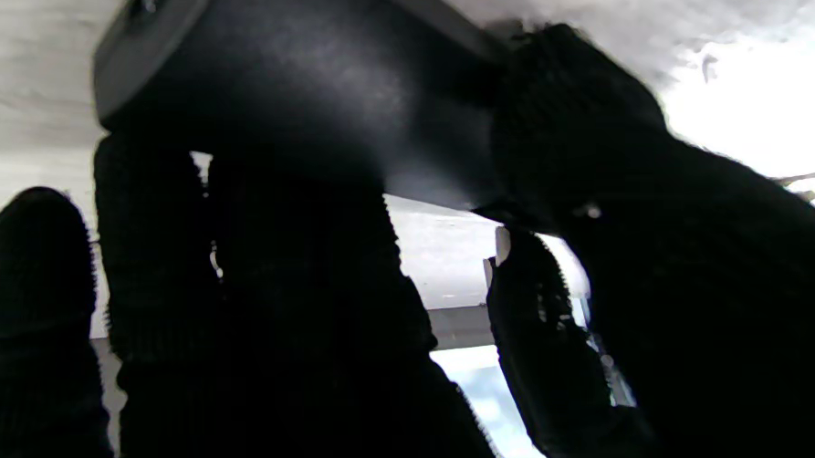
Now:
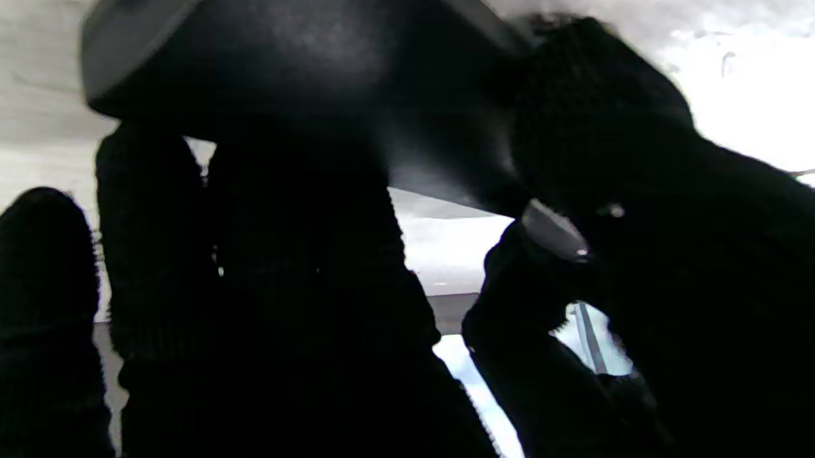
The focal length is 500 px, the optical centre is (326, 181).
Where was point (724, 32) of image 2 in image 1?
[701, 38]
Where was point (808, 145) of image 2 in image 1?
[804, 149]
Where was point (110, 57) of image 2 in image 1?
[119, 78]
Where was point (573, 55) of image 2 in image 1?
[546, 61]
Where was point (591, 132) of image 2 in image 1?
[569, 134]
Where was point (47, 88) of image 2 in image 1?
[62, 103]
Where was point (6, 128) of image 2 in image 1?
[23, 141]
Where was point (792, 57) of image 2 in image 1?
[773, 62]
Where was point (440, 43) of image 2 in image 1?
[425, 54]
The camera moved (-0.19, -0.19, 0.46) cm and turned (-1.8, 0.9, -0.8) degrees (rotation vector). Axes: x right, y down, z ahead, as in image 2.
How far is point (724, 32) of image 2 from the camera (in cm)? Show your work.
Same point in image 1: (701, 38)
Lens distortion: small
Without the rotation = (701, 38) rotated by (1.8, -0.9, 0.8) degrees = (694, 28)
Shift in x = 694 − 724 = -30 px
Pixels from centre = 694 − 326 = 368 px
Depth = (focal length × move right − pixels from centre × move ahead) ÷ shift = (500 × (-0.19) − 368 × 0.46) ÷ (-30) = (-95 − 169.28) ÷ (-30) = -264.28 ÷ (-30) = 8.8 cm
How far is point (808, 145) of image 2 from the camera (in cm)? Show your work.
Same point in image 1: (804, 149)
Lens distortion: too large to triangulate
Estimated depth ≈ 17.3 cm
